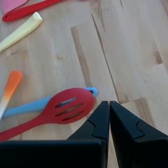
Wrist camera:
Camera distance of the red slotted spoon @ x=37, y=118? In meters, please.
0.253 meters
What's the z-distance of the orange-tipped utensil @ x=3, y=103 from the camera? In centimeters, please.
26.2 centimeters
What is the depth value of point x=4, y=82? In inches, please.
11.5 inches
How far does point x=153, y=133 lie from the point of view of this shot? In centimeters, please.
6.2 centimeters
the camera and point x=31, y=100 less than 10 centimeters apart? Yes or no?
No
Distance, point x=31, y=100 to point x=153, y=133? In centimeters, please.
24.6 centimeters
